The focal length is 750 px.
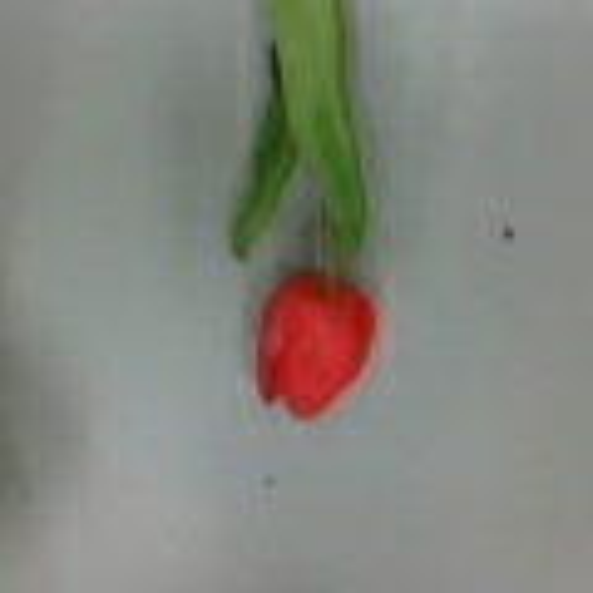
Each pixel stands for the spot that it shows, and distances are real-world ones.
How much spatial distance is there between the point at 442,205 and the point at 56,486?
17.1cm

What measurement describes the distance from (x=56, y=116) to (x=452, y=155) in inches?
4.56

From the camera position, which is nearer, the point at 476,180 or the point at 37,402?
the point at 476,180

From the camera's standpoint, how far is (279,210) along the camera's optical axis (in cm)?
23.0

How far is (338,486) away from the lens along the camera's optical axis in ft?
0.90

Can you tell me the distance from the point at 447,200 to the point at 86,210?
110mm

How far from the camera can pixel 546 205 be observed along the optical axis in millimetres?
228

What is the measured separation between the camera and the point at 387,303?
0.24 m

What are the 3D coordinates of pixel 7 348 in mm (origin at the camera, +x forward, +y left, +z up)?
(252, 104, -10)

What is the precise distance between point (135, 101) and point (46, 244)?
0.179ft

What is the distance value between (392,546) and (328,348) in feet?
0.35

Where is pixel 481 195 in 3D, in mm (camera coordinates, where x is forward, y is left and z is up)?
(228, -49, 38)

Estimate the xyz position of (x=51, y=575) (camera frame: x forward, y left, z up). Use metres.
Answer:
(0.294, 0.104, -0.099)

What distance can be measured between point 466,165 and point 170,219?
9.2cm

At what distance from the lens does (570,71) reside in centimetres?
21.2

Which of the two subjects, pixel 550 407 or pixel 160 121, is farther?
pixel 550 407

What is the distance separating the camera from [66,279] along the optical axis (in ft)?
0.79

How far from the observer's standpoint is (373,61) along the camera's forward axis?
0.692 feet

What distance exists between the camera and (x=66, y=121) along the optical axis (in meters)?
0.22

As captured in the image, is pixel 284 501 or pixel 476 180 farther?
pixel 284 501

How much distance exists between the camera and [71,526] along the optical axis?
0.932 feet
